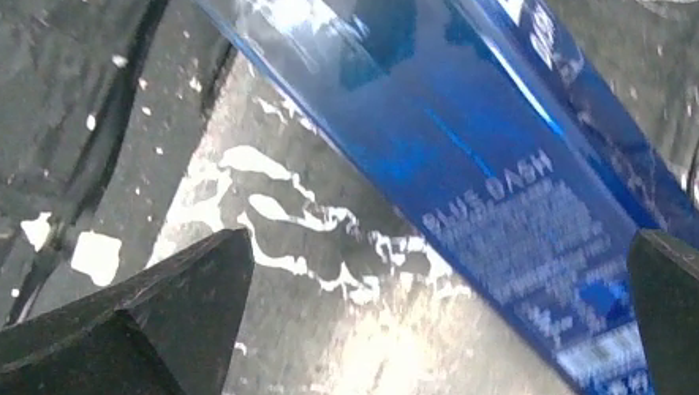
**Question:** Quick one: depth of the spot at pixel (2, 351) (inches)?
**Answer:** 3 inches.

**Question:** Depth to the spot at pixel (2, 24), please. In inches, please.
**Answer:** 11 inches.

**Question:** Please tell me whether the spot at pixel (100, 67) or the spot at pixel (279, 86) is farther from the camera.
**Answer:** The spot at pixel (100, 67).

